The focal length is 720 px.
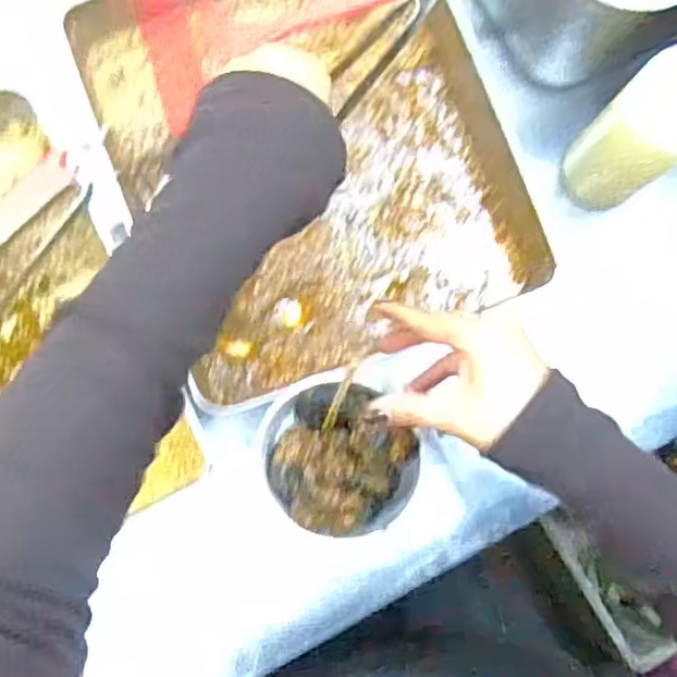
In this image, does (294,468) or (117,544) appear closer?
(294,468)

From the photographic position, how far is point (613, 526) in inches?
15.72

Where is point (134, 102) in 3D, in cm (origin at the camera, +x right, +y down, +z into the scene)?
(-16.4, -18.9, 58.0)

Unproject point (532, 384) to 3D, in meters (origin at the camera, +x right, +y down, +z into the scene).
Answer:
(0.105, 0.025, 0.395)

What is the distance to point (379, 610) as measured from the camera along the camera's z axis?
56.3 centimetres

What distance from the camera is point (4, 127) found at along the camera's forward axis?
0.56 meters

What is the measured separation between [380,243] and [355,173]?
6.0 cm

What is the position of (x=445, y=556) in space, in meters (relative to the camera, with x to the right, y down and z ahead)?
(0.086, 0.175, 0.575)

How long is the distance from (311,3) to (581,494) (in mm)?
444

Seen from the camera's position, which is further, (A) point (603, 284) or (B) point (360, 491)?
(A) point (603, 284)

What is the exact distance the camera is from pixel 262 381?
570 mm

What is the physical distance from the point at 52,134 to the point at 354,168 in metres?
0.23

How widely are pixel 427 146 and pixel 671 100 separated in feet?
0.61

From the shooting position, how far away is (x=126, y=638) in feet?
1.83

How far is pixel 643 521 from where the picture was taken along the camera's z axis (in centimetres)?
39.1

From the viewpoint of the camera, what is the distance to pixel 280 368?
57.3cm

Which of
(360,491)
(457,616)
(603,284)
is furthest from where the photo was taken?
(603,284)

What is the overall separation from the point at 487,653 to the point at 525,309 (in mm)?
433

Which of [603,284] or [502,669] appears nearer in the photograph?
[502,669]

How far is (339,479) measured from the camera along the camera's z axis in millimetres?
493

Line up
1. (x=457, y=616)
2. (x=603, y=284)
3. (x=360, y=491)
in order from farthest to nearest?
(x=603, y=284) → (x=457, y=616) → (x=360, y=491)

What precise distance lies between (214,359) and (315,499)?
153mm

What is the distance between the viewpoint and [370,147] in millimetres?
586
